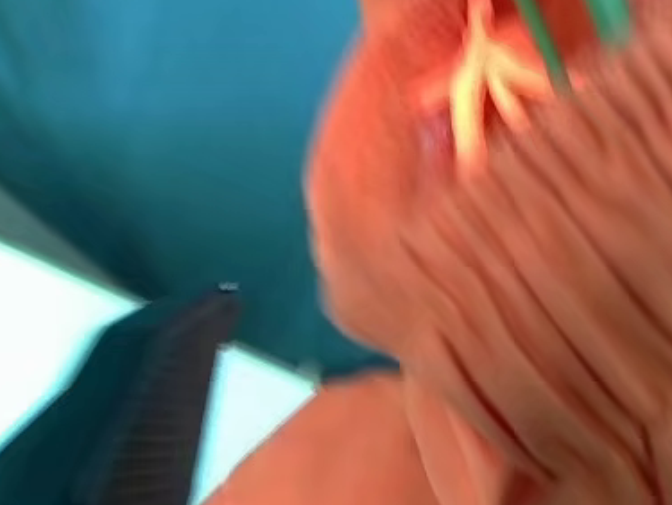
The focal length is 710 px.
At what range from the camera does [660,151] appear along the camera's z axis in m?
0.062

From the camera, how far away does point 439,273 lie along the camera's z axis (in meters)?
0.073

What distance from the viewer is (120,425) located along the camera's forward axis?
7.2 cm

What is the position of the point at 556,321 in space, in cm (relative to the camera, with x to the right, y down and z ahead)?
(2.1, 0.7, 6.6)

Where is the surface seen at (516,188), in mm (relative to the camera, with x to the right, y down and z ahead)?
(17, -6, 67)

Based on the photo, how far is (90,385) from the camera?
7.7cm

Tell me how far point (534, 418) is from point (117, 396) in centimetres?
4.2

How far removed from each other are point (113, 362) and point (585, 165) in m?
0.054

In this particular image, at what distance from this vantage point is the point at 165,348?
8.3 centimetres

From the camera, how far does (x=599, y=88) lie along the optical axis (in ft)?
0.207

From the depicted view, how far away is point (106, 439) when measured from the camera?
0.071m

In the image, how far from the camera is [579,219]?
6.4cm

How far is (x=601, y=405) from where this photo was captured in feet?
0.214

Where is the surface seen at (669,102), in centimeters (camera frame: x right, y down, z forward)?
(3.1, -1.4, 6.3)

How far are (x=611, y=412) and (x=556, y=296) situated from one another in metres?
0.012
